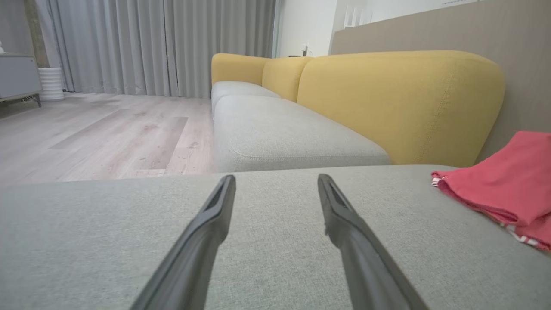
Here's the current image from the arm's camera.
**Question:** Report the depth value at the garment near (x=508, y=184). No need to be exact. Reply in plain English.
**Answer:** By my estimate, the garment near (x=508, y=184) is 316 millimetres from the camera.

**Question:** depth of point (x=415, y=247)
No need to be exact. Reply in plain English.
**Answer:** From the lens, point (x=415, y=247) is about 228 millimetres away.

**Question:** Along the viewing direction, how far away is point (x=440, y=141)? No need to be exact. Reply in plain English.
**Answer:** Point (x=440, y=141) appears at a camera distance of 643 millimetres.

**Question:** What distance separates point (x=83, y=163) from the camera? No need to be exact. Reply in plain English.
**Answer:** The camera sees point (x=83, y=163) at a depth of 1078 millimetres.

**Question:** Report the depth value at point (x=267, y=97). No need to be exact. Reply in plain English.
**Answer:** The estimated depth of point (x=267, y=97) from the camera is 1374 millimetres.

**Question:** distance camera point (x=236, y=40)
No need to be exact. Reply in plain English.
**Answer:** Point (x=236, y=40) has a depth from the camera of 3119 millimetres.

